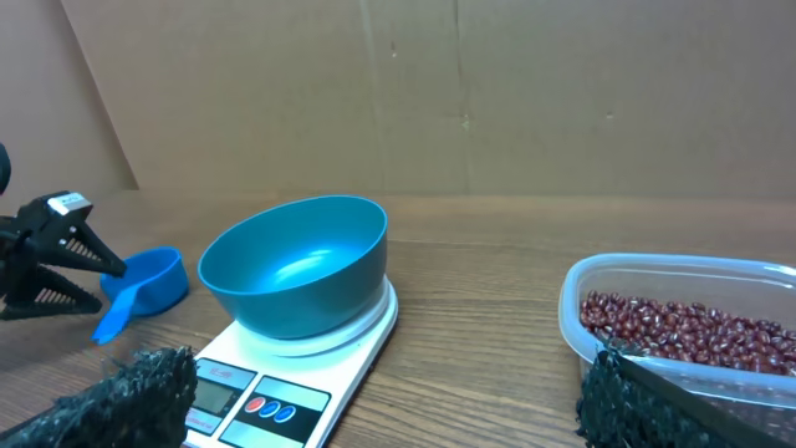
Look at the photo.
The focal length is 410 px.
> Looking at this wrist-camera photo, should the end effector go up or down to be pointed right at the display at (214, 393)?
down
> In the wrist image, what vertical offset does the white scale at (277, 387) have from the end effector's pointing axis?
174 millimetres down
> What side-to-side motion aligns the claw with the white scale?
91 millimetres left
